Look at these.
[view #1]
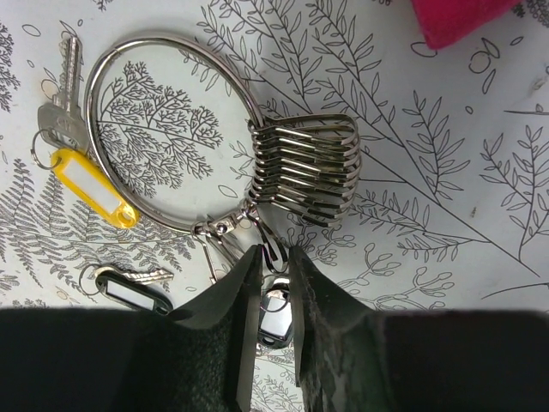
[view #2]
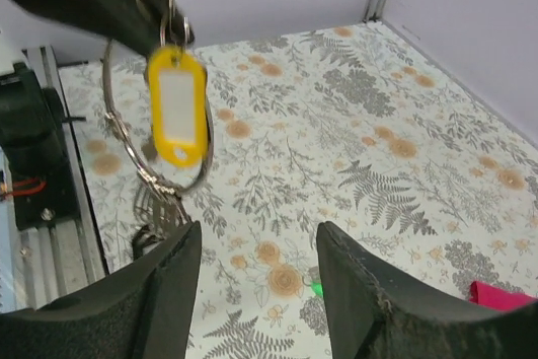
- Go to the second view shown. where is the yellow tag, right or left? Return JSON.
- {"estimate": "left"}
